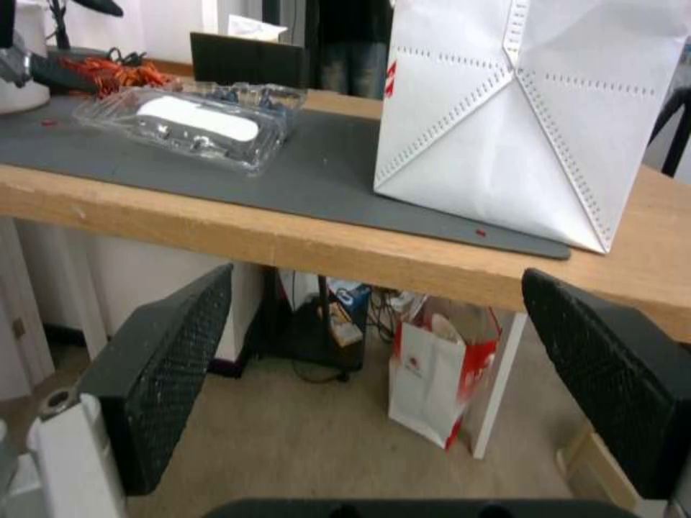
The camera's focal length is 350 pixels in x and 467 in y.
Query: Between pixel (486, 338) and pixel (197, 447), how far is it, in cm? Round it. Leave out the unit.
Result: 90
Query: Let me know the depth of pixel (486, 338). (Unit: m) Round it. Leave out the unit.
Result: 1.04
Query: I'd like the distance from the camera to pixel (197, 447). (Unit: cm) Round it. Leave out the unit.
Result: 105
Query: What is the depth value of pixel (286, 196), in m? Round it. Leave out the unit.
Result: 0.30
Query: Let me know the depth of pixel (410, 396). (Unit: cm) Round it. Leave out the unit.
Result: 113
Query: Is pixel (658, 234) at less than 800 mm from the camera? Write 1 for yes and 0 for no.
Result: 1
